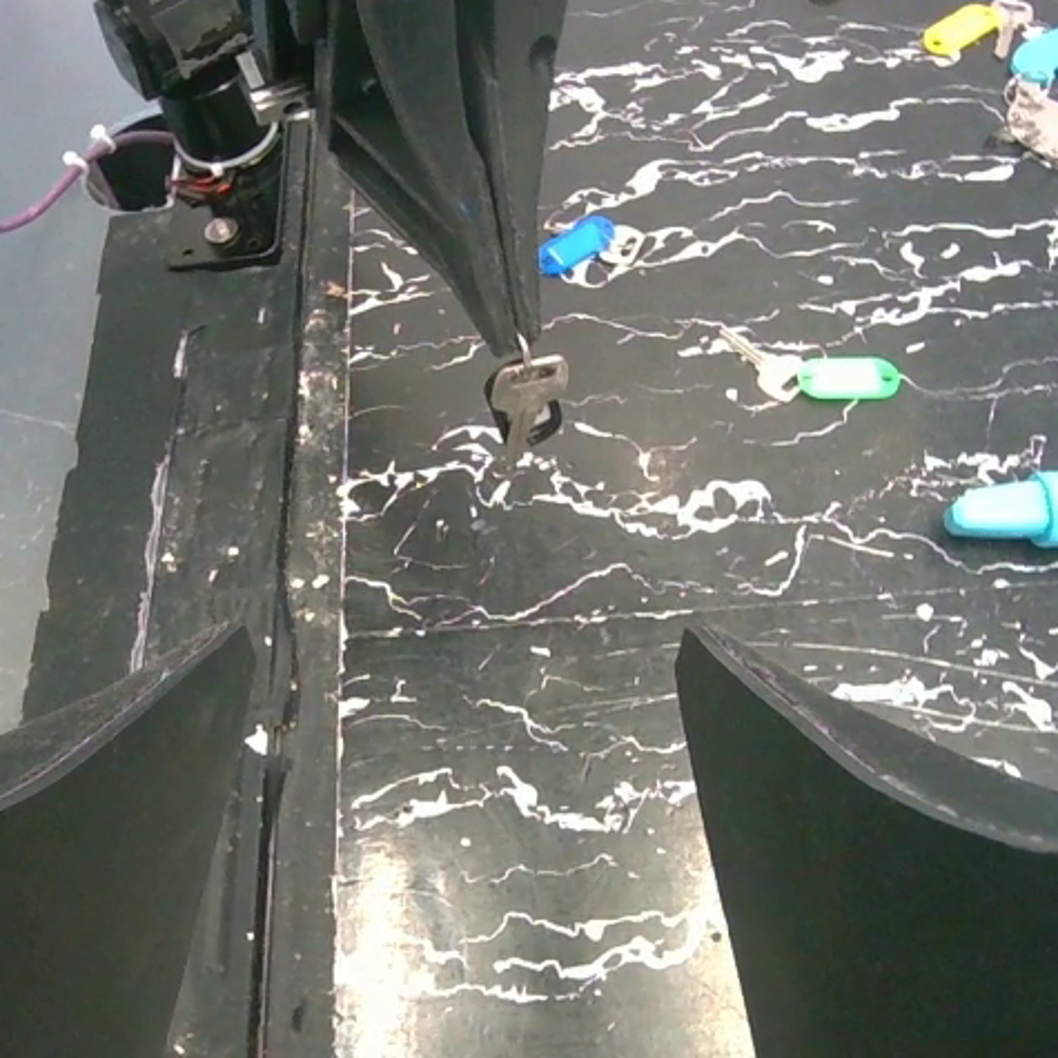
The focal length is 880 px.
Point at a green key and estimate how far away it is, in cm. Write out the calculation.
Location: (838, 377)
Edges: (798, 378), (900, 378)
Size in pixels = 900 − 798 = 102 px
Physical size ≈ 5.0 cm
Depth = focal length × physical size / size in pixels = 880 × 5.0 / 102 = 43.1 cm
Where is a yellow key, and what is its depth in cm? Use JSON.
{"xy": [972, 23], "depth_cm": 53.0}
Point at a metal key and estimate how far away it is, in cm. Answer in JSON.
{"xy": [526, 384], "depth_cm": 26.4}
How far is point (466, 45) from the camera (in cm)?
19.9
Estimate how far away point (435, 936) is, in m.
0.339
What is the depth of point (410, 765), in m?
0.371
